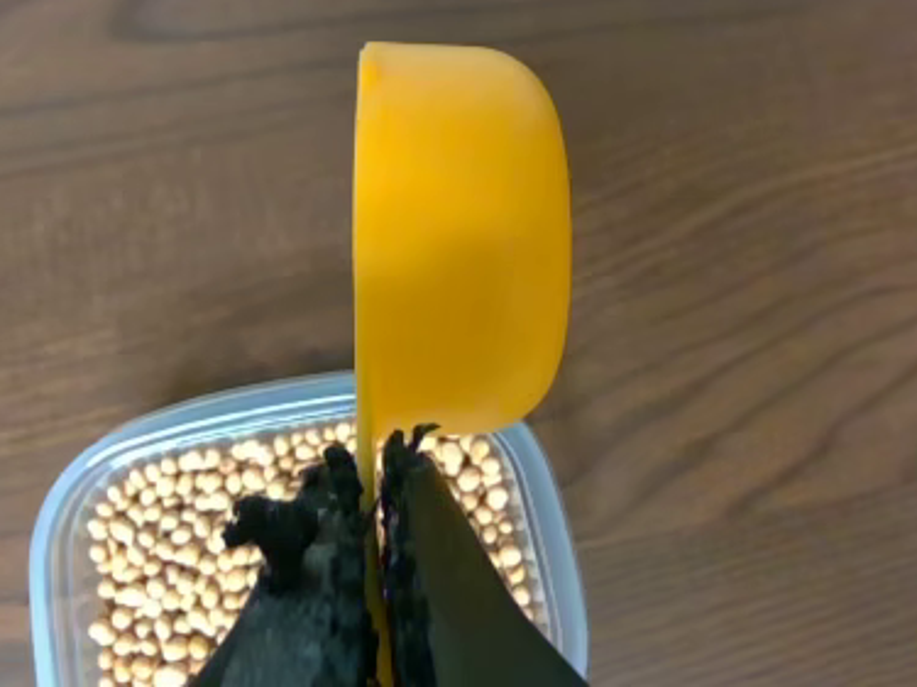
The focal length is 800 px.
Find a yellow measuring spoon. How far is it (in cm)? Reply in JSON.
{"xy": [458, 165], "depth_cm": 9.7}
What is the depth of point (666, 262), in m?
0.315
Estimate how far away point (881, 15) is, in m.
0.334
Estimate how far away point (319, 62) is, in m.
0.349
